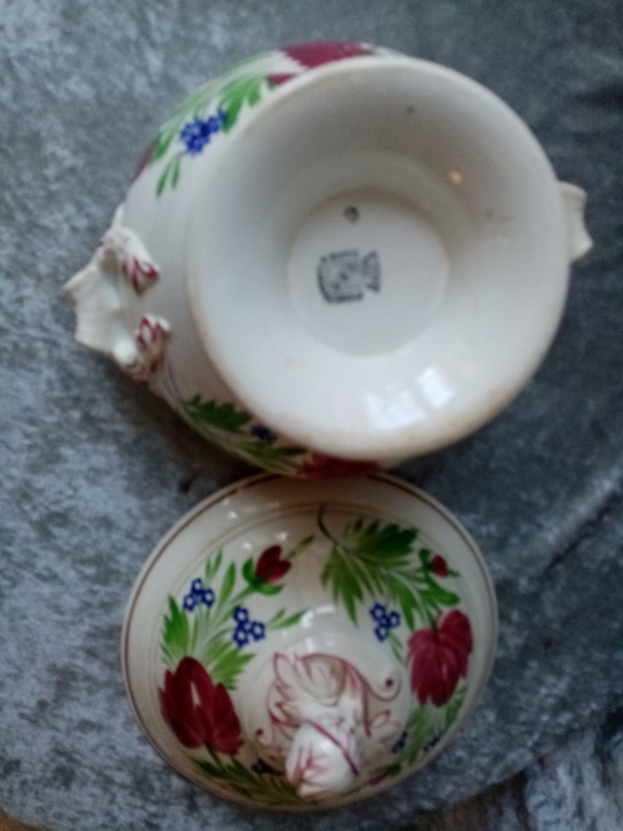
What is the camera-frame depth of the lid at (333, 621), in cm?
34.6
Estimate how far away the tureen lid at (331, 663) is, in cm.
34.6
